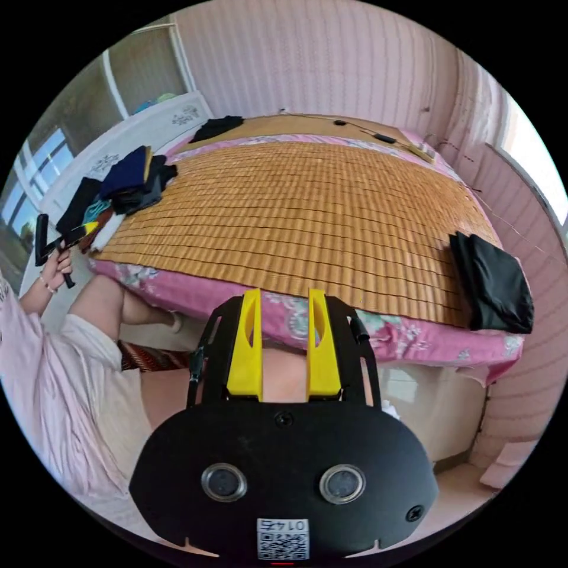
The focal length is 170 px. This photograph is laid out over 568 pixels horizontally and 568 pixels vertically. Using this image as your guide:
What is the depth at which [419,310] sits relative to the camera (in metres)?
0.27

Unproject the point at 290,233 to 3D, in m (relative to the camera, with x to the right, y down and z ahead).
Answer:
(0.010, -0.132, 0.371)

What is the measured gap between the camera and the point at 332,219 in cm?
38.0

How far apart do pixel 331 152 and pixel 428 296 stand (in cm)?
70.0

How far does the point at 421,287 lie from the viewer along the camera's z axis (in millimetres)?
283

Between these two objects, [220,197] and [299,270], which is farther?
[220,197]

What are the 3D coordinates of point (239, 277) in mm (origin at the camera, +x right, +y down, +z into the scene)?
(-94, -28, 334)

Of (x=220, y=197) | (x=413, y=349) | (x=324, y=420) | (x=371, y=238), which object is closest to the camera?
(x=324, y=420)

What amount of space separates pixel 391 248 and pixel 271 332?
323 mm

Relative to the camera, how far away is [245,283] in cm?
32.6

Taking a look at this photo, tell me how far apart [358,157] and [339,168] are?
18.9 cm

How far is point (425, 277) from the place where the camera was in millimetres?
292

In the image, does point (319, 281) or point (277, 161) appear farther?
point (277, 161)

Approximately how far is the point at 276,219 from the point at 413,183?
0.58 meters

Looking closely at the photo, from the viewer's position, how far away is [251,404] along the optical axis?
49 millimetres

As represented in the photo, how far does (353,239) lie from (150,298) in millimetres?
580

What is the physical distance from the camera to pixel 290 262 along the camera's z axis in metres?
0.34

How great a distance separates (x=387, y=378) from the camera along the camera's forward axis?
2.143ft

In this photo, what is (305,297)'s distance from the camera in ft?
0.98

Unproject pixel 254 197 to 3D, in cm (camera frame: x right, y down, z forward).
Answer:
(-9.4, -28.0, 45.3)

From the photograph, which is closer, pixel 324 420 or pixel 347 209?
pixel 324 420

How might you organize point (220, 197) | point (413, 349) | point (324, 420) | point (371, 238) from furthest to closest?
1. point (220, 197)
2. point (371, 238)
3. point (413, 349)
4. point (324, 420)

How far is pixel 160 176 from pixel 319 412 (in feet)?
3.29
